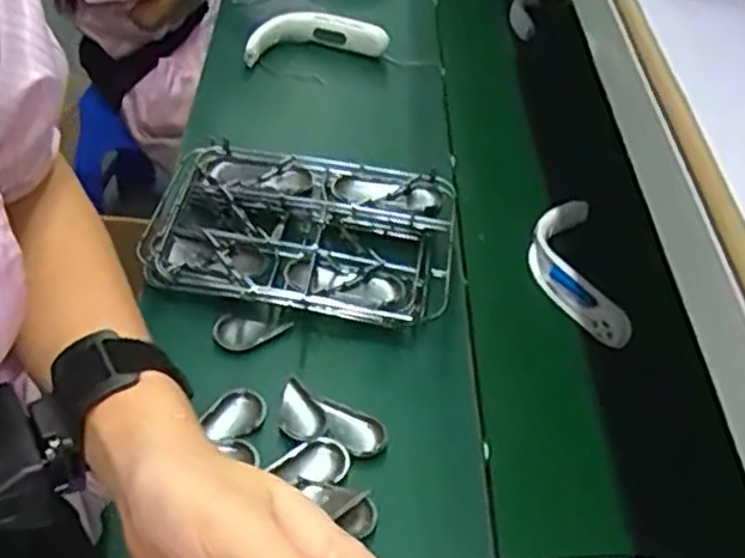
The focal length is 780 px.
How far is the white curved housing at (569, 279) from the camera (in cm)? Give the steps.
Endpoints: (562, 203), (614, 349)
Real size ≈ 19.0 cm
Size in pixels = √((614 − 562)² + (349 − 203)²) = 155 px
Distance = focal length × real size ÷ size in pixels = 780 × 19.0 ÷ 155 = 95.6 cm
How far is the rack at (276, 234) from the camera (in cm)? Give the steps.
Endpoints: (155, 210), (453, 258)
Real size ≈ 35.9 cm
Size in pixels = √((453 − 155)² + (258 − 210)²) = 302 px
Distance = focal length × real size ÷ size in pixels = 780 × 35.9 ÷ 302 = 92.7 cm
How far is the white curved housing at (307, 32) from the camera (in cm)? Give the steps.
Endpoints: (244, 49), (390, 38)
Real size ≈ 23.4 cm
Size in pixels = √((390 − 244)² + (49 − 38)²) = 146 px
Distance = focal length × real size ÷ size in pixels = 780 × 23.4 ÷ 146 = 125.0 cm
